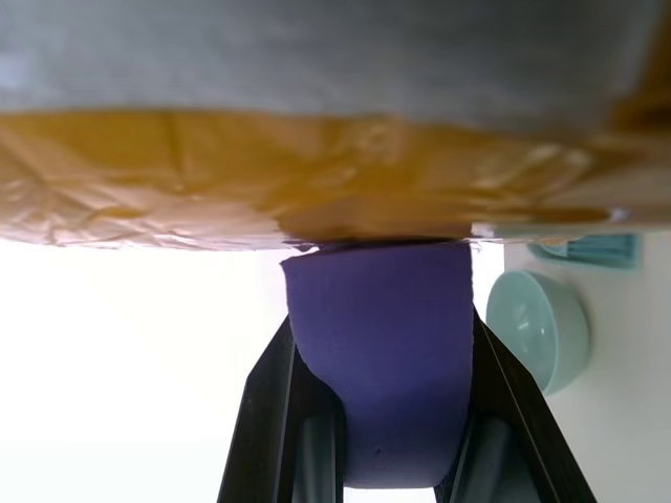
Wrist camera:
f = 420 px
<question>Under 4 cm from the camera, the point at (411, 239)? Reply YES or NO.</question>
<answer>NO.</answer>
<question>Are the camera and the point at (419, 467) separated by more than 3 cm? Reply YES or NO.</question>
<answer>YES.</answer>
<question>Which is closer to where the photo was taken from, the point at (297, 282) or the point at (60, 67)? Tell me briefly.</question>
<answer>The point at (60, 67) is closer.</answer>
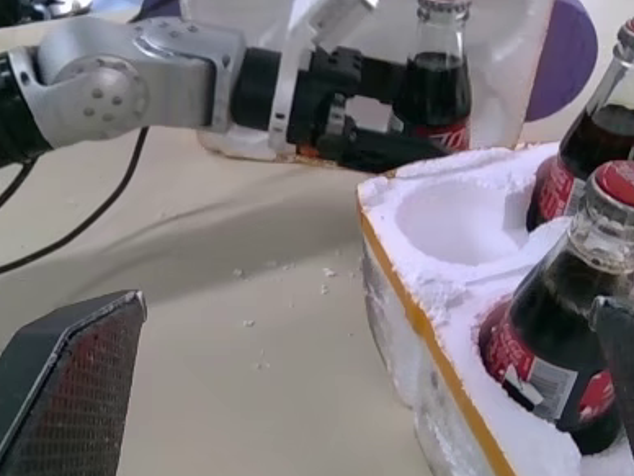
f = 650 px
<question>Under 30 cm from the camera, the point at (79, 275)? Reply YES or NO.</question>
<answer>NO.</answer>
<question>Are the camera and the point at (105, 342) separated by more than 10 cm? Reply YES or NO.</question>
<answer>NO.</answer>
<question>Which is closer to where the photo was taken from, the point at (522, 288) or the point at (89, 323)? Tell me briefly.</question>
<answer>The point at (89, 323) is closer.</answer>
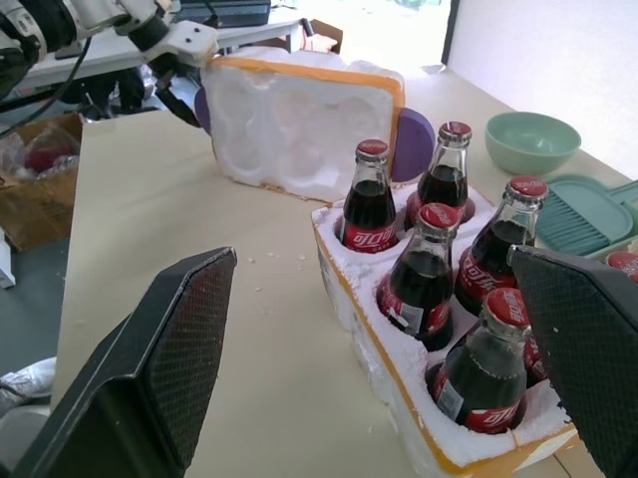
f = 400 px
<question>Under 80 cm from the camera, the point at (364, 300)? Reply YES or NO.</question>
<answer>YES.</answer>
<question>Are the camera and the point at (487, 431) separated by more than 10 cm? Reply YES or NO.</question>
<answer>YES.</answer>
<question>Which is closer to where the photo was taken from, the point at (611, 365) or the point at (510, 373)? Tell me briefly.</question>
<answer>The point at (611, 365) is closer.</answer>
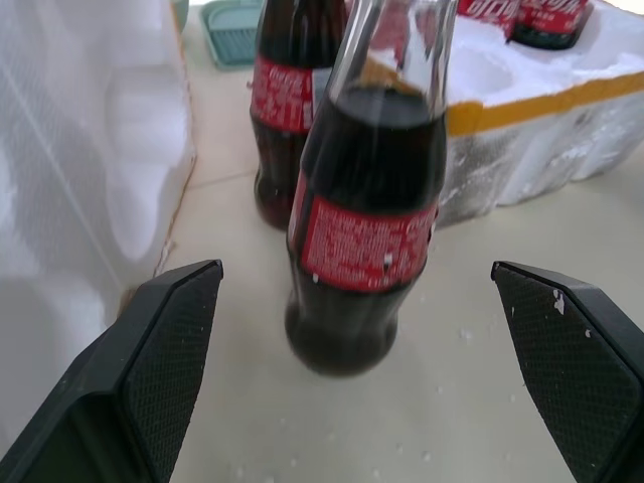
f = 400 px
<question>Under 4 cm from the camera, the point at (587, 423)? Reply YES or NO.</question>
<answer>NO.</answer>
<question>Are the camera and the point at (199, 322) separated by more than 14 cm? Reply YES or NO.</question>
<answer>NO.</answer>
<question>Which is closer to where the photo was taken from, the point at (545, 397) or the point at (198, 27)? Tell me briefly.</question>
<answer>The point at (545, 397) is closer.</answer>
